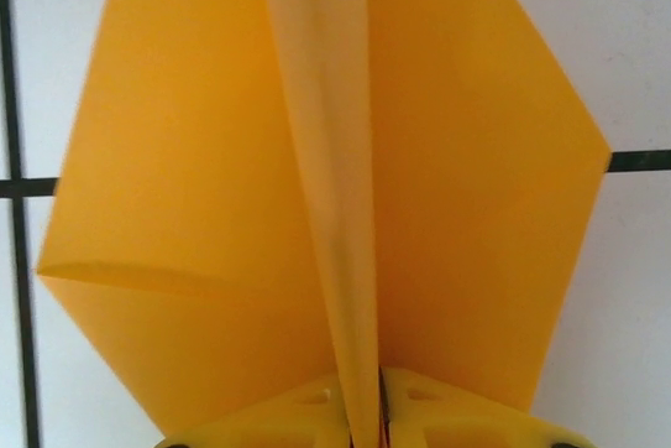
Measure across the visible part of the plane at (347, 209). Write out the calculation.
Real size ~ 11.0 cm
Opposite edges: (53, 209), (592, 209)
Size in pixels = 592 - 53 = 539 px
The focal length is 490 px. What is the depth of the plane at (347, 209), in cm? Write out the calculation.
Distance from the camera = focal length * real size / size in pixels = 490 * 11.0 / 539 = 10.0 cm
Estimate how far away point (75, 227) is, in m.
0.102
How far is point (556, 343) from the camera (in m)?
0.097
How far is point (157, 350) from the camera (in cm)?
10.3
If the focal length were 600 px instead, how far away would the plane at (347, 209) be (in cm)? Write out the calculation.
Distance from the camera = focal length * real size / size in pixels = 600 * 11.0 / 539 = 12.2 cm
